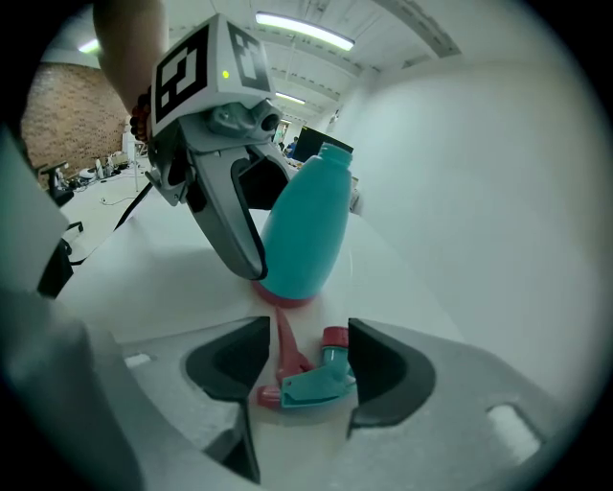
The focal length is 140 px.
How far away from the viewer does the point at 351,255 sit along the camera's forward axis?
0.925ft

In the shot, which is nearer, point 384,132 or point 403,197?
point 403,197

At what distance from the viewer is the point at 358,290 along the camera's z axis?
202mm

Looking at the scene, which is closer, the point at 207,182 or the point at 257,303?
the point at 207,182

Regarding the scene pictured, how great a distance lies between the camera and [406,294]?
0.785ft

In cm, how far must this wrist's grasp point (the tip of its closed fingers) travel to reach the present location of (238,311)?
5.4

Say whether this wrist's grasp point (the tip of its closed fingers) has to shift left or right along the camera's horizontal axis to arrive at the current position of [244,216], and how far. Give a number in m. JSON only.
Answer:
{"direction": "left", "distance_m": 0.032}

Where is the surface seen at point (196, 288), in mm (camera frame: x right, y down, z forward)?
(-103, 38, 112)

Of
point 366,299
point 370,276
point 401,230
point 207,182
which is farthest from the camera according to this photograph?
point 401,230

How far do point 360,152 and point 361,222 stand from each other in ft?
5.81

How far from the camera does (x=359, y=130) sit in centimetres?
177.9

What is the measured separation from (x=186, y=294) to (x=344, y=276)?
199mm

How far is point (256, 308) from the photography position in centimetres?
12.2

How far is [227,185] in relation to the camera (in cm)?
7.8

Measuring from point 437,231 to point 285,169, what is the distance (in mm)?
1129

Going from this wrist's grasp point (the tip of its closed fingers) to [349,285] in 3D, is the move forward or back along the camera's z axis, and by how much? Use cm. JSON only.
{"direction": "forward", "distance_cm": 9.7}

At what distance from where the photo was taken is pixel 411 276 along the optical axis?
1.015ft

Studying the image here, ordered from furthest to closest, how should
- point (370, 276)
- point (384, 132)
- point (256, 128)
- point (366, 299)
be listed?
point (384, 132) → point (370, 276) → point (366, 299) → point (256, 128)

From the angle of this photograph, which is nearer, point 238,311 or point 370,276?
point 238,311

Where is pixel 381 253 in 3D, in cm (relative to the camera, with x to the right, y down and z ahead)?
(18.9, 1.8, 35.0)

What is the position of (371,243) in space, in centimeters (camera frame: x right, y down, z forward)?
(17.5, -1.0, 38.4)

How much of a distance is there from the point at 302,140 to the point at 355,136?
117.7cm

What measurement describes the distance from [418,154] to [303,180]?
1.49 meters

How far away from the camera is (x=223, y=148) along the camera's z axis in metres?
0.08

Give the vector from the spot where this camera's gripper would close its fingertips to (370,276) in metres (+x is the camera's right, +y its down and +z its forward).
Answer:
(0.117, 0.000, 0.137)

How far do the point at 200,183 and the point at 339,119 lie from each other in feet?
9.92

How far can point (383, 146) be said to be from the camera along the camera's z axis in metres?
1.34
